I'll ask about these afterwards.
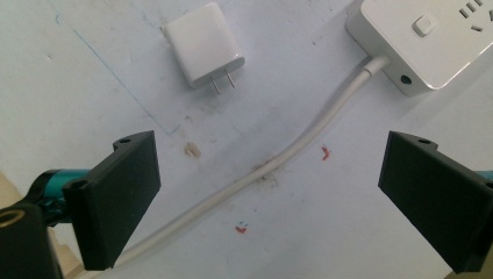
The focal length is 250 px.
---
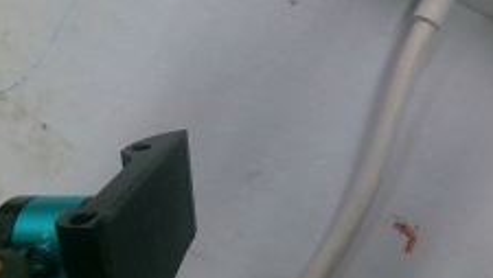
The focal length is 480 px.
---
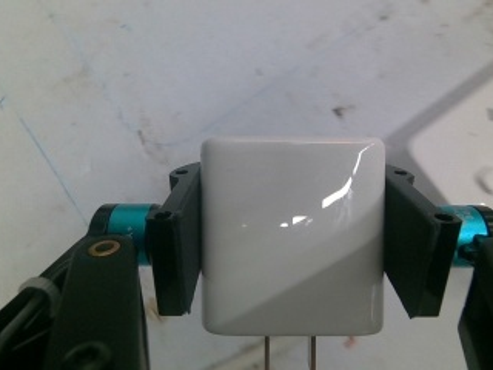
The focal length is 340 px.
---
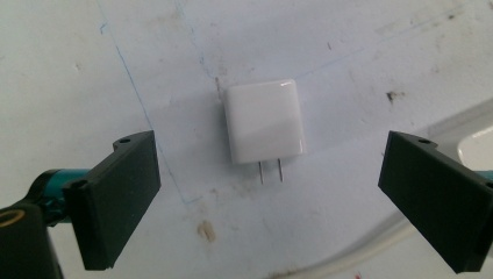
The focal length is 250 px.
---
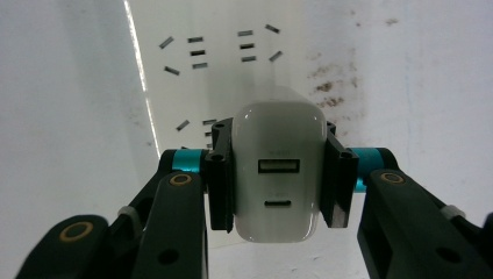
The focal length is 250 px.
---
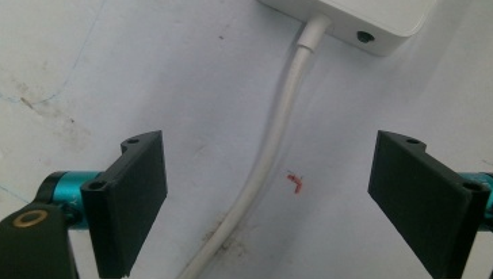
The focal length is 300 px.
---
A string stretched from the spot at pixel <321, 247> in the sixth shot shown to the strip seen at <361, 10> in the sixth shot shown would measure 4.9 inches.
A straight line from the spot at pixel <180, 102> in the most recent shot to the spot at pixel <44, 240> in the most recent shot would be 4.9 inches long.
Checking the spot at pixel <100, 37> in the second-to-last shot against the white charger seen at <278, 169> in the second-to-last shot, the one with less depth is the white charger seen at <278, 169> in the second-to-last shot.
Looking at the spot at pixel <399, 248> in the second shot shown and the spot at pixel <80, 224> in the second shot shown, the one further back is the spot at pixel <399, 248> in the second shot shown.
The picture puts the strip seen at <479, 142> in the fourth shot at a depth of 6.1 inches.
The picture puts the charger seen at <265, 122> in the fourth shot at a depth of 6.4 inches.
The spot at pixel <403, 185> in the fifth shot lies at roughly 2.7 inches from the camera.
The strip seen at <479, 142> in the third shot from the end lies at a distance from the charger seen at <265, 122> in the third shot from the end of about 5.2 inches.
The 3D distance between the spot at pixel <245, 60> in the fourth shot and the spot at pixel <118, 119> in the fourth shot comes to 4.0 inches.
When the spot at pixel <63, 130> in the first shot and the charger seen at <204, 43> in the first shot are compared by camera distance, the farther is the spot at pixel <63, 130> in the first shot.
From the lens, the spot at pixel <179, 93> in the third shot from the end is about 7.2 inches away.
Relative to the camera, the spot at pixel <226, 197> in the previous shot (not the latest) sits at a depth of 3.3 inches.
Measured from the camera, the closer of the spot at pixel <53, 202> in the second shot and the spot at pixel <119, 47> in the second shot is the spot at pixel <53, 202> in the second shot.
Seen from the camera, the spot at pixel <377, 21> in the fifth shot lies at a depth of 6.4 inches.
